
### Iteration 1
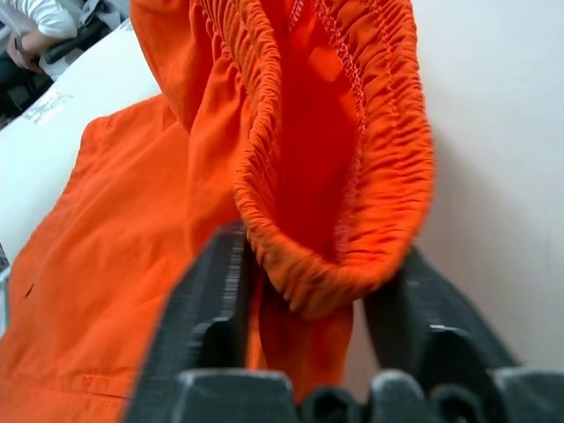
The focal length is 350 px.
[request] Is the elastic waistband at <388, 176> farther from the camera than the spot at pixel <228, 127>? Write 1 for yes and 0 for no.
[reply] 0
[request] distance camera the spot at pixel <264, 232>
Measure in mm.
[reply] 63 millimetres
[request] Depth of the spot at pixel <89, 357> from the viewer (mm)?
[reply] 158 millimetres

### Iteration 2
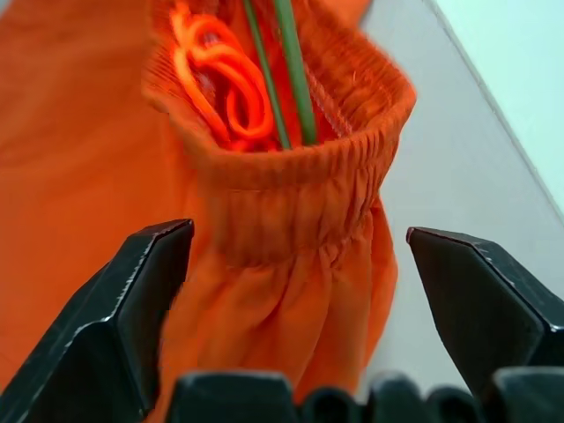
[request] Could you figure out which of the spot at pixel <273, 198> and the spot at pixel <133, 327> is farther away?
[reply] the spot at pixel <273, 198>
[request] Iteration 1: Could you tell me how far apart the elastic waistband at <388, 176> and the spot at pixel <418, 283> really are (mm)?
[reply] 23 millimetres
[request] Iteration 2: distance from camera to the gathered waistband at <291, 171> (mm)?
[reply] 81 millimetres

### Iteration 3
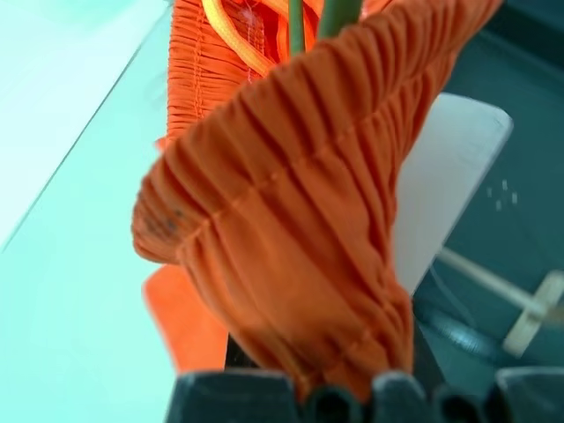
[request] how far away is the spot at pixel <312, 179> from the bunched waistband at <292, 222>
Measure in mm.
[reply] 13 millimetres
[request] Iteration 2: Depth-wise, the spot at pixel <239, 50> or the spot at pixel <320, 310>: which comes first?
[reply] the spot at pixel <320, 310>
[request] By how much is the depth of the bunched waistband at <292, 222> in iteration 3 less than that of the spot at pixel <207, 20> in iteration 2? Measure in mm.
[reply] 35 millimetres
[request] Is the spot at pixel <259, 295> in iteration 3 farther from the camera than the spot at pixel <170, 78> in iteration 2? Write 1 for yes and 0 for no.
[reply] 0
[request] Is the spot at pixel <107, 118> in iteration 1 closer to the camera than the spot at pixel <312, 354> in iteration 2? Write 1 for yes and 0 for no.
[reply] 0
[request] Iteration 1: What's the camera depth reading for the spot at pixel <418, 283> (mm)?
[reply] 62 millimetres
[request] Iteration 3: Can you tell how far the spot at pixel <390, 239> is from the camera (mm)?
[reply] 109 millimetres
